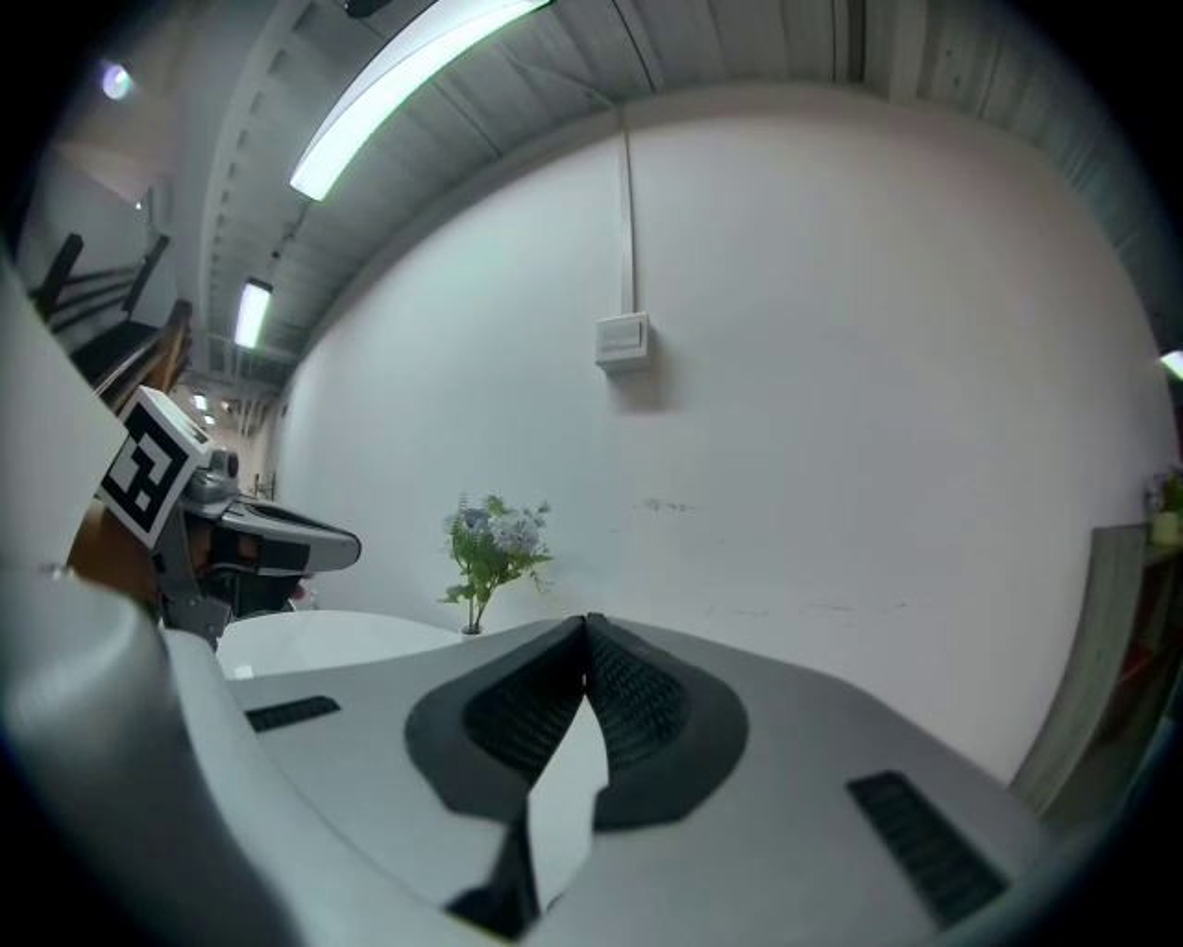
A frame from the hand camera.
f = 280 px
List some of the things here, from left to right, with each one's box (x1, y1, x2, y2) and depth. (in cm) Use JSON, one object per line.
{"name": "green potted plant", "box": [440, 496, 553, 636], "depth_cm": 35.7}
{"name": "white wall switch box", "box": [595, 313, 651, 374], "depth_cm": 41.0}

